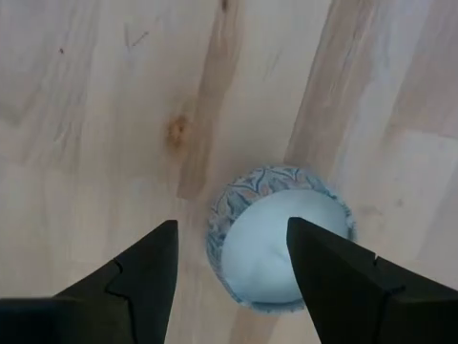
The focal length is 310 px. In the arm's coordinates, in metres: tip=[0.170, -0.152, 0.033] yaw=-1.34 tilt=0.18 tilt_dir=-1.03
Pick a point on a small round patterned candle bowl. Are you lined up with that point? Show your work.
Small round patterned candle bowl: at (279, 192)
Spot straight below the gripper: (214, 201)
Gap right in the image ≈ 0.023 m
Gap up in the image ≈ 0.007 m
Image right, in the arm's axes = (cos(yaw), sin(yaw)) = (cos(-1.34), sin(-1.34)) = (0.229, -0.973)
Image up, in the arm's axes = (-sin(yaw), cos(yaw)) = (0.973, 0.229)
Move = gap right * image right + gap up * image up = 0.023 * (0.229, -0.973) + 0.007 * (0.973, 0.229) = (0.012, -0.021) m
New position = tip + move = (0.170, -0.152) + (0.012, -0.021) = (0.182, -0.173) m
Length of the move = sqrt(0.012^2 + (-0.021)^2) = 0.024 m
Lined up (within 0.02 m)? 0.024 >= 0.02, so no
